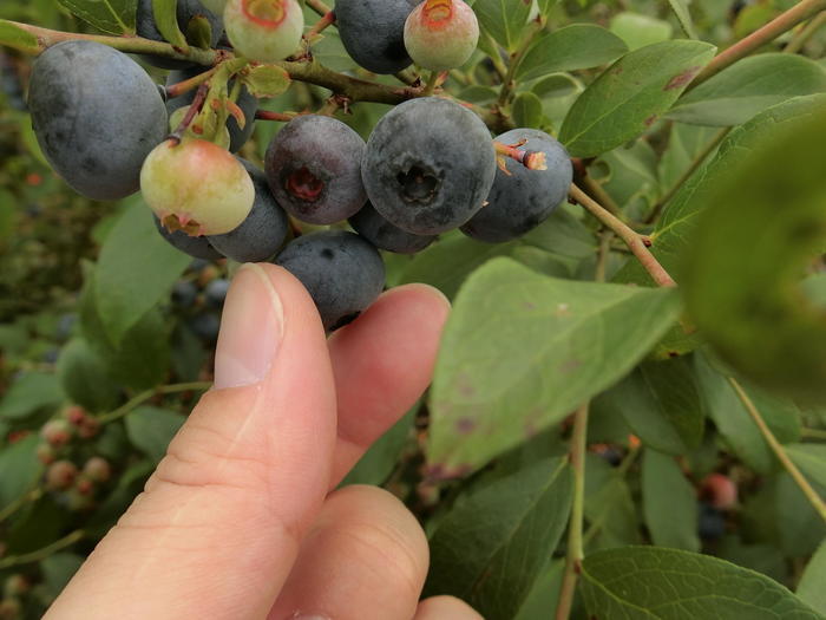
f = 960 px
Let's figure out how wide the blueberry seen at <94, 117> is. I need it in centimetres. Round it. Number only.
2
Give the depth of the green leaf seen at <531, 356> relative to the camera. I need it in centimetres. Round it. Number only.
8
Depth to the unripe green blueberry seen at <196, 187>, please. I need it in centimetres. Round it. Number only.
10
